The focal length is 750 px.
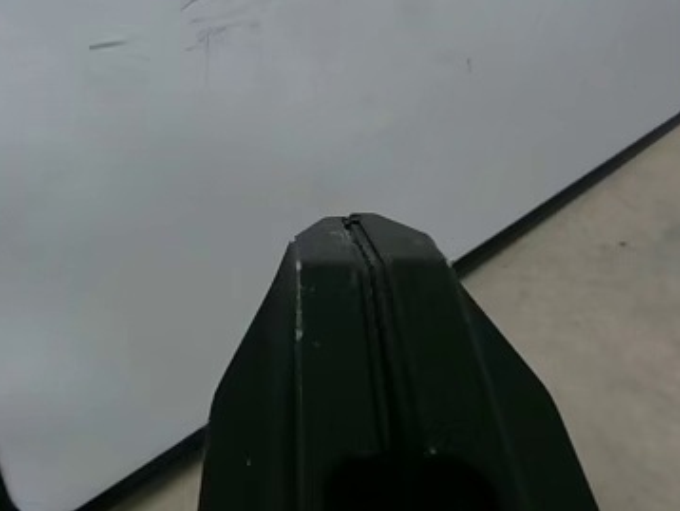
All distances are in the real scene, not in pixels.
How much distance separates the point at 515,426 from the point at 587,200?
208mm

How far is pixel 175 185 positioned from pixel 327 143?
4.1cm

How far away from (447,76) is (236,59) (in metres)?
0.067

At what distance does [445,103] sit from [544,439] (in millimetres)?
142

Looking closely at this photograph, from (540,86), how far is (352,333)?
0.579ft

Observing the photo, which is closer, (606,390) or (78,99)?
(78,99)

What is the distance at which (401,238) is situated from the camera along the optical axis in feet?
0.285

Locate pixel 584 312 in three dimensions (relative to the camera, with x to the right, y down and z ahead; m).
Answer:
(0.065, 0.015, 0.211)

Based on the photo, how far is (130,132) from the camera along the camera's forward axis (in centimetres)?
13.5

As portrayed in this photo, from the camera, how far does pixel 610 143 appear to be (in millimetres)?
264

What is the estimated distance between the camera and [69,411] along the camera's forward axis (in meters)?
0.142

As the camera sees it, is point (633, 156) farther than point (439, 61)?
Yes

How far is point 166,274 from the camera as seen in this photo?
0.149m

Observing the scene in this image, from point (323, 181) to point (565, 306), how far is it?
0.082 metres

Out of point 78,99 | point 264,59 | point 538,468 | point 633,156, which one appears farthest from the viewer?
point 633,156

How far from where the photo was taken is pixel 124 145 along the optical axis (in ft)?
0.444

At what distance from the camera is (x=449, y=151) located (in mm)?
202

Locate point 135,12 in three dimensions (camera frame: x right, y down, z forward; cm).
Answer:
(-3.7, -4.4, 13.1)

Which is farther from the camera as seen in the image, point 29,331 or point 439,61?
point 439,61

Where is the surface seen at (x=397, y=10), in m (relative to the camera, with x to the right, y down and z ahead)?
(0.014, -0.059, 0.176)

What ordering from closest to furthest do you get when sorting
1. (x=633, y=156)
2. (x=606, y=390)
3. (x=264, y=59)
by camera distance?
1. (x=264, y=59)
2. (x=606, y=390)
3. (x=633, y=156)

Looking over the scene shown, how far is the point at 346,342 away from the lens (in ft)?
0.225

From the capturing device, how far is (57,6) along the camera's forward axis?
0.121 metres
